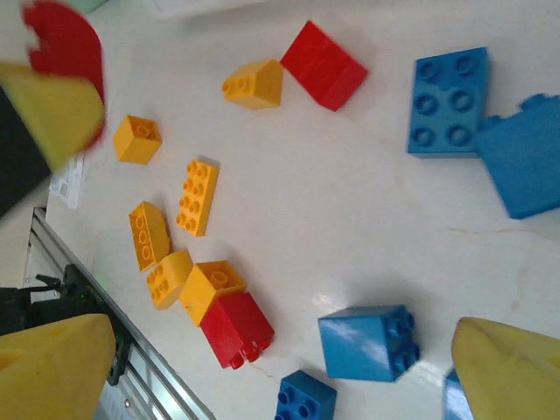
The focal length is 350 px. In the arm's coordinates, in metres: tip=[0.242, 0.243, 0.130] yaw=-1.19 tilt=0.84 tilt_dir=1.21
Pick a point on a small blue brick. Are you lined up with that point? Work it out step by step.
Small blue brick: pixel (368, 345)
Where the gripper would land if lowered vertically: (422, 284)
Error right in the image ≈ -0.017 m
Error up in the image ≈ -0.028 m
Image right, in the arm's axes = (cos(yaw), sin(yaw)) = (cos(-1.19), sin(-1.19)) = (0.372, -0.928)
Image up, in the arm's axes = (-sin(yaw), cos(yaw)) = (0.928, 0.372)
Move = error right * image right + error up * image up = -0.017 * (0.372, -0.928) + (-0.028) * (0.928, 0.372) = (-0.032, 0.005) m
Target = tip + move = (0.242, 0.243) + (-0.032, 0.005) = (0.210, 0.248) m
Distance to move = sqrt((-0.032)^2 + 0.005^2) = 0.032 m
Lined up (within 0.02 m)? 0.032 >= 0.02, so no
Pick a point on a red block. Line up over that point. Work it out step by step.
Red block: pixel (316, 60)
Where the gripper would land if lowered vertically: (422, 284)
Error right in the image ≈ -0.053 m
Error up in the image ≈ 0.132 m
Image right, in the arm's axes = (cos(yaw), sin(yaw)) = (cos(-1.19), sin(-1.19)) = (0.372, -0.928)
Image up, in the arm's axes = (-sin(yaw), cos(yaw)) = (0.928, 0.372)
Move = error right * image right + error up * image up = -0.053 * (0.372, -0.928) + 0.132 * (0.928, 0.372) = (0.103, 0.098) m
Target = tip + move = (0.242, 0.243) + (0.103, 0.098) = (0.345, 0.341) m
Distance to move = sqrt(0.103^2 + 0.098^2) = 0.142 m
Lined up to begin with (within 0.02 m)? 0.142 >= 0.02, so no
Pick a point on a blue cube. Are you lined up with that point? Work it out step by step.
Blue cube: pixel (306, 398)
Where the gripper would land if lowered vertically: (422, 284)
Error right in the image ≈ -0.064 m
Error up in the image ≈ -0.074 m
Image right, in the arm's axes = (cos(yaw), sin(yaw)) = (cos(-1.19), sin(-1.19)) = (0.372, -0.928)
Image up, in the arm's axes = (-sin(yaw), cos(yaw)) = (0.928, 0.372)
Move = error right * image right + error up * image up = -0.064 * (0.372, -0.928) + (-0.074) * (0.928, 0.372) = (-0.092, 0.032) m
Target = tip + move = (0.242, 0.243) + (-0.092, 0.032) = (0.150, 0.275) m
Distance to move = sqrt((-0.092)^2 + 0.032^2) = 0.097 m
Lined up (within 0.02 m)? 0.097 >= 0.02, so no
